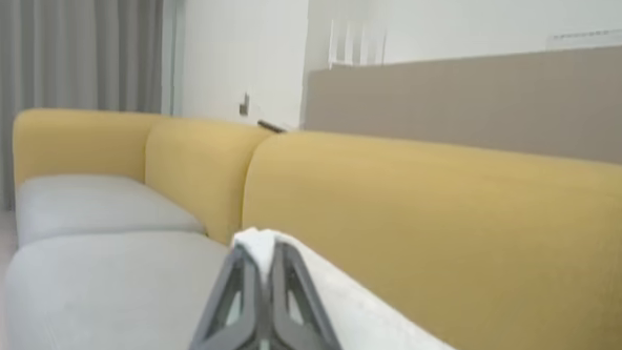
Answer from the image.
Relative to the camera, the yellow backrest at <481, 260> sits at a depth of 81 centimeters.
Relative to the camera, the spot at <483, 7> sits at a depth of 158 centimeters.
Relative to the camera, the spot at <389, 55> sits at a depth of 191 centimeters.
Relative to the camera, the spot at <491, 45> sits at a depth of 156 centimeters.
Relative to the camera, the spot at <281, 162> sits at a depth of 142 centimeters.
